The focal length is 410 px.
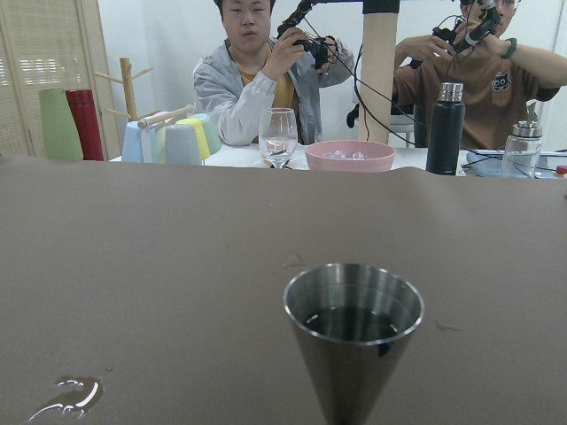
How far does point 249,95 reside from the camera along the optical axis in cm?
131.7

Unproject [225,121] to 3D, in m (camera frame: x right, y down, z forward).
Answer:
(-0.198, -0.315, 1.393)

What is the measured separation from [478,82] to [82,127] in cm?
130.9

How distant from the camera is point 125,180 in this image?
0.682 meters

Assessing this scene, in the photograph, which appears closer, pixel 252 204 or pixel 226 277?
pixel 226 277

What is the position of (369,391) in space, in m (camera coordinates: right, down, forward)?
(0.029, 0.059, 0.137)

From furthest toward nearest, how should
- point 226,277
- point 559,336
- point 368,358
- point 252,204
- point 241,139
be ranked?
point 241,139 > point 252,204 > point 226,277 > point 559,336 > point 368,358

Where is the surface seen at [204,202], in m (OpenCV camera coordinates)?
(-0.112, -0.018, 0.576)

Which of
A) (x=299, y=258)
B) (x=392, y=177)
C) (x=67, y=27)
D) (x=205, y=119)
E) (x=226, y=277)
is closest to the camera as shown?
(x=226, y=277)

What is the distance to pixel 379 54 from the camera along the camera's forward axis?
3.866 ft

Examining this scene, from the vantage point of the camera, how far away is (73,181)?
674 millimetres

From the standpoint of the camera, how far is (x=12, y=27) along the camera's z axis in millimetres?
1472

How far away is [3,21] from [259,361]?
169.1 centimetres

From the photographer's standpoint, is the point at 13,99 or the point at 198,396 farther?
the point at 13,99

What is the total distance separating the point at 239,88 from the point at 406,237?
115.0 centimetres

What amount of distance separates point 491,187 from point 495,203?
0.075 m

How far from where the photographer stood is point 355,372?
0.417 ft

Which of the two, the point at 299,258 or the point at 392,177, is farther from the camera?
the point at 392,177

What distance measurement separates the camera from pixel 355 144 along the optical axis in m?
0.975

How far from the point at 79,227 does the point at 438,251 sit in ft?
1.357

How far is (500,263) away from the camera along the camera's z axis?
1.322 feet

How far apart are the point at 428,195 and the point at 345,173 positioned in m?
0.156

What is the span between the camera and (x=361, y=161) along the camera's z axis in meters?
0.807
